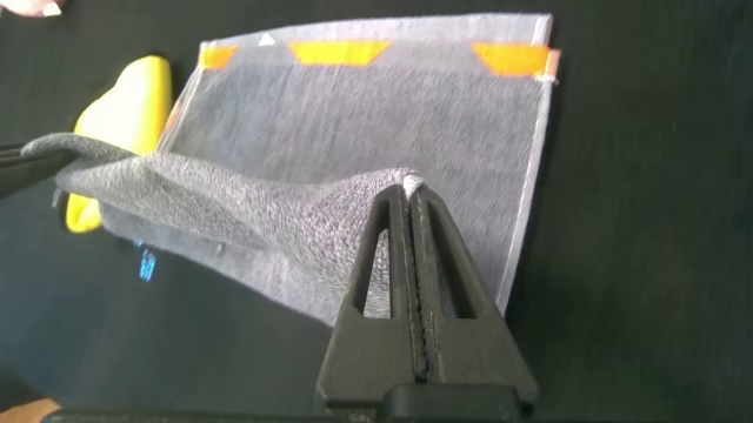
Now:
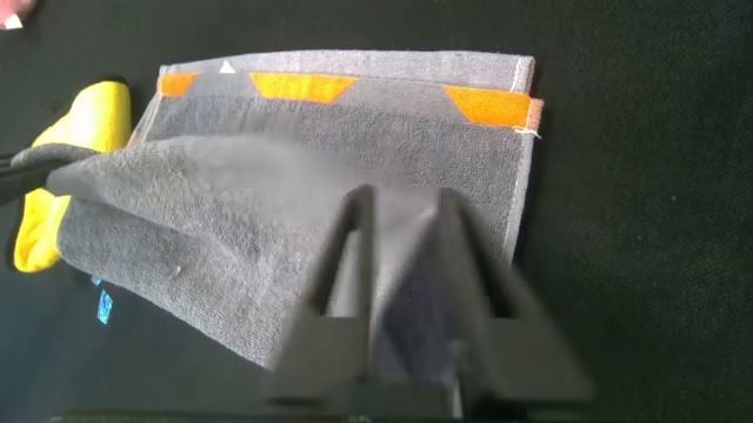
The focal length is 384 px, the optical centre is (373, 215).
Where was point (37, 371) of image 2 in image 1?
[81, 328]
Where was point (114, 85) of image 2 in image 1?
[157, 59]
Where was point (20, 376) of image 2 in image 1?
[65, 333]
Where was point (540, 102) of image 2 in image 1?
[558, 52]
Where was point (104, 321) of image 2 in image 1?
[147, 276]
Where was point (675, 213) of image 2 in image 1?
[675, 139]
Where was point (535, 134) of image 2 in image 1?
[554, 79]
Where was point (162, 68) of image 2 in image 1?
[203, 44]
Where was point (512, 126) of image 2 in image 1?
[533, 74]
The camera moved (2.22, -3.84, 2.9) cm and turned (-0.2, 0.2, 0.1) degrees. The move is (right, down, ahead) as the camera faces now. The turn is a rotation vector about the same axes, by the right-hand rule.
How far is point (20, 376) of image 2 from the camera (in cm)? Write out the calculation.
Match in image 1: (65, 333)
Lens distortion: small
Corrected for the turn = (65, 333) rotated by (0.2, -0.2, -0.1) degrees = (63, 332)
Parallax in y = 332 - 376 = -44 px
Pixels from centre = 332 - 215 = 117 px
Depth = (focal length · move down - pixels from centre · move ahead) / parallax = (384 · (-3.84) - 117 · 2.9) / (-44) = (-1474.56 - 339.3) / (-44) = -1813.86 / (-44) = 41.2 cm
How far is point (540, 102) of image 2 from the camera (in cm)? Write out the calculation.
Match in image 1: (558, 52)
Lens distortion: small
Corrected for the turn = (558, 52) rotated by (0.2, -0.2, -0.1) degrees = (556, 50)
Parallax in y = 50 - 102 = -52 px
Pixels from centre = 50 - 215 = -165 px
Depth = (focal length · move down - pixels from centre · move ahead) / parallax = (384 · (-3.84) - (-165) · 2.9) / (-52) = (-1474.56 - (-478.5)) / (-52) = -996.06 / (-52) = 19.2 cm
